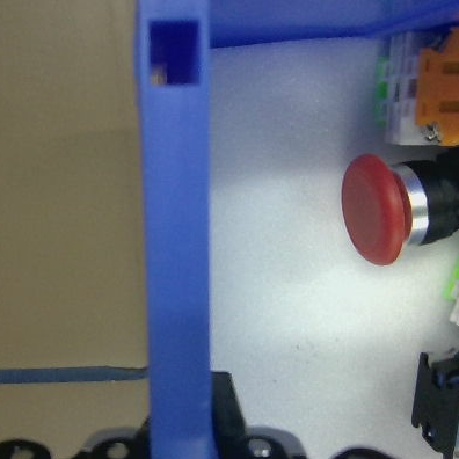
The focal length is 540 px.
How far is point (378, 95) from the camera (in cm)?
25.7
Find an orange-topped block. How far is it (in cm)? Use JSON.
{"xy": [449, 86], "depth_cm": 22.1}
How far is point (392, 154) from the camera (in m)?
0.26
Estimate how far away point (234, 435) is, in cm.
11.9
